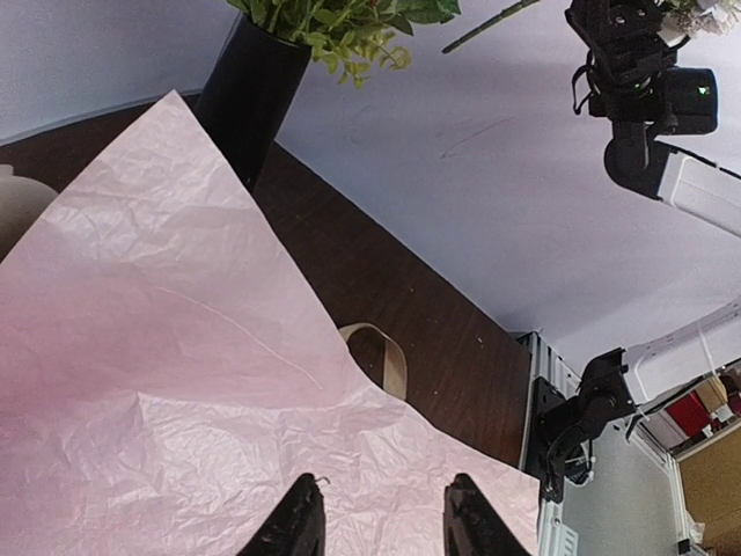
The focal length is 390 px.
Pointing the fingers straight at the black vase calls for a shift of 114 mm to the left and 124 mm up.
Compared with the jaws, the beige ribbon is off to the right.
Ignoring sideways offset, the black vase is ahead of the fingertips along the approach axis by 268 mm.
